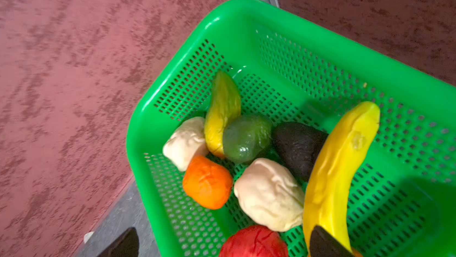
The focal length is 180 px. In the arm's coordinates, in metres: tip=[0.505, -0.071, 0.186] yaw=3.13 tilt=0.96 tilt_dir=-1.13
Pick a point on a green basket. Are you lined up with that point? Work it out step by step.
Green basket: at (331, 58)
Where the gripper would land if lowered vertically: (280, 222)
Error right in the picture ≈ 0.071 m
Error up in the picture ≈ 0.134 m
Picture right, in the arm's axes = (cos(yaw), sin(yaw)) = (cos(3.13), sin(3.13)) = (-1.000, 0.012)
Picture up, in the arm's axes = (-sin(yaw), cos(yaw)) = (-0.012, -1.000)
Move = error right × picture right + error up × picture up = 0.071 × (-1.000, 0.012) + 0.134 × (-0.012, -1.000) = (-0.073, -0.133) m
Goal = tip + move = (0.505, -0.071) + (-0.073, -0.133) = (0.432, -0.204) m
Distance to move = √((-0.073)² + (-0.133)²) = 0.152 m
Lined up (within 0.02 m)? 0.152 ≥ 0.02, so no
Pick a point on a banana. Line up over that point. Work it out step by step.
Banana: at (340, 172)
Where the gripper would land if lowered vertically: (280, 222)
Error right in the picture ≈ 0.060 m
Error up in the picture ≈ 0.038 m
Picture right, in the arm's axes = (cos(yaw), sin(yaw)) = (cos(3.13), sin(3.13)) = (-1.000, 0.012)
Picture up, in the arm's axes = (-sin(yaw), cos(yaw)) = (-0.012, -1.000)
Move = error right × picture right + error up × picture up = 0.060 × (-1.000, 0.012) + 0.038 × (-0.012, -1.000) = (-0.060, -0.037) m
Goal = tip + move = (0.505, -0.071) + (-0.060, -0.037) = (0.445, -0.108) m
Distance to move = √((-0.060)² + (-0.037)²) = 0.070 m
Lined up already (within 0.02 m)? 0.070 ≥ 0.02, so no
